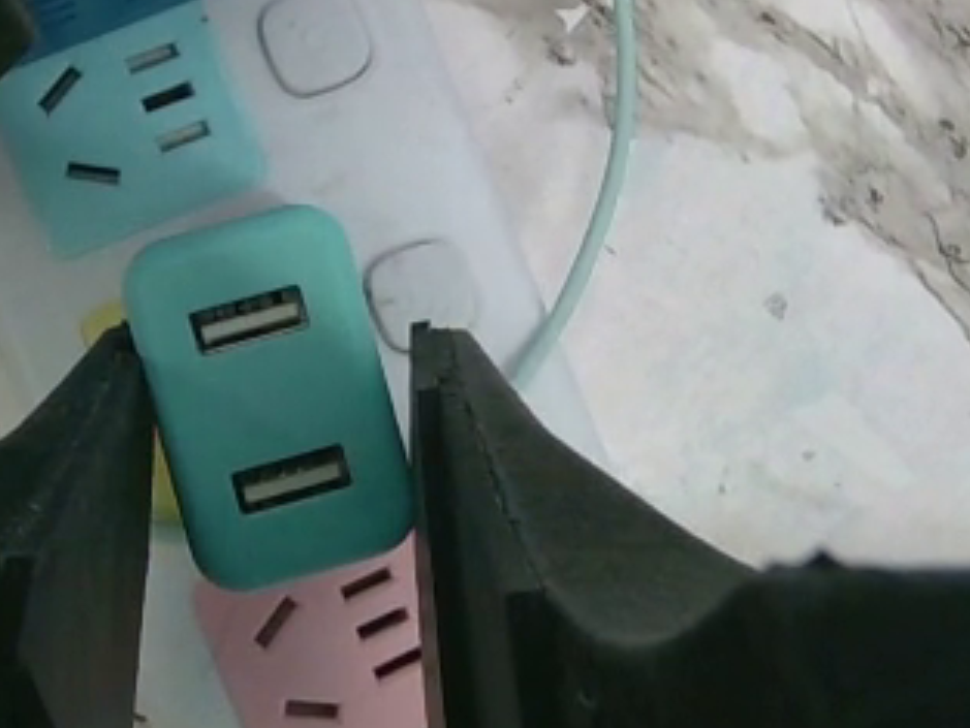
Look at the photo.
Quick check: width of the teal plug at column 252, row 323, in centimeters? 2.4 centimeters
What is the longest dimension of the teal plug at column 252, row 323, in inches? 1.6 inches
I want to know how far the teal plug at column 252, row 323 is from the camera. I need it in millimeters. 133 millimeters
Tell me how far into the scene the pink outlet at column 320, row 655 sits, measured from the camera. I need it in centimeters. 20.0 centimeters
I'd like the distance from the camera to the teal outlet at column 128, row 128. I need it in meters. 0.191 meters
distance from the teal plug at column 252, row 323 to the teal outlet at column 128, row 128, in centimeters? 6.8 centimeters
